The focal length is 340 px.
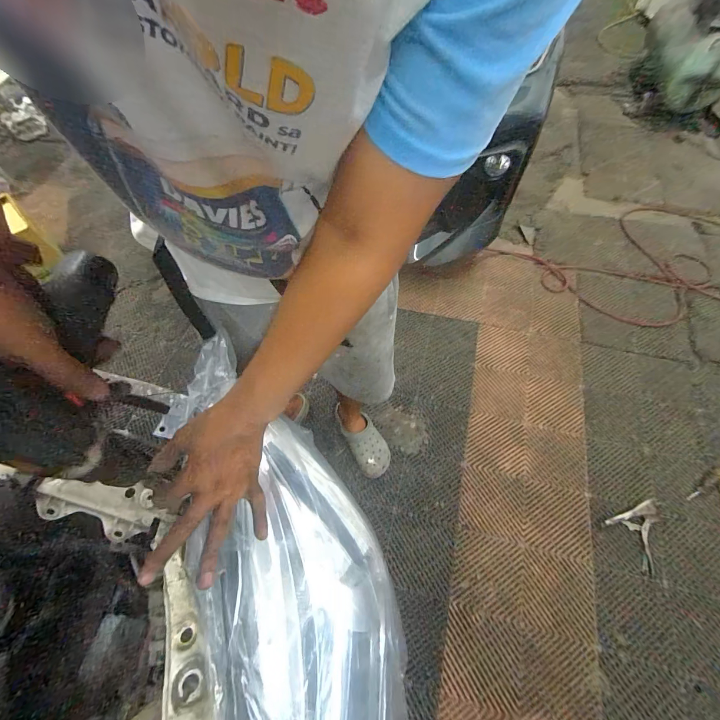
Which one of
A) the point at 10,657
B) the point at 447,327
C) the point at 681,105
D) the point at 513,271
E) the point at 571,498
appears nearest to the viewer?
the point at 10,657

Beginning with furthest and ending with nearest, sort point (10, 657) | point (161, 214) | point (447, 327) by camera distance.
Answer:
point (447, 327) → point (10, 657) → point (161, 214)

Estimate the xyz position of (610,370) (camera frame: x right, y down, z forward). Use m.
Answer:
(0.988, 0.043, 1.351)

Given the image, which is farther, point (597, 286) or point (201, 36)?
point (597, 286)

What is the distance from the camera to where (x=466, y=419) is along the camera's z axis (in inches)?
48.67

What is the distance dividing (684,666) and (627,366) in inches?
36.01

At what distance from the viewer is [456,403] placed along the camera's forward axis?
1267 millimetres

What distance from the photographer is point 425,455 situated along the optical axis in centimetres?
118.1

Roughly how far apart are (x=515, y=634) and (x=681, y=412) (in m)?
0.961

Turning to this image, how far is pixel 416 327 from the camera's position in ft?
4.776

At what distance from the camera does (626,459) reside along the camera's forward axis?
1.138 meters

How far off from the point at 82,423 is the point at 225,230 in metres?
0.204

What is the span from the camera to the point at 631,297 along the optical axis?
1.501 meters

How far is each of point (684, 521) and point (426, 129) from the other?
1.371m

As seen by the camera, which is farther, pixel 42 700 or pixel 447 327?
pixel 447 327

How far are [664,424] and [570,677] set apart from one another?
845 mm

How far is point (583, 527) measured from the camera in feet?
3.412

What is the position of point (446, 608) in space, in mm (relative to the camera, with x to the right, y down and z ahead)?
(243, 700, 967)

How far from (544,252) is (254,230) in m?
1.711

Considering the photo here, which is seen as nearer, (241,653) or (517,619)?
(241,653)

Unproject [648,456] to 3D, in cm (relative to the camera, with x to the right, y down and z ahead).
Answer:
(94.8, 31.7, 112.7)

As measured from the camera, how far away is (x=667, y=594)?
953 mm

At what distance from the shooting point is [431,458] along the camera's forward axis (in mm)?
1177
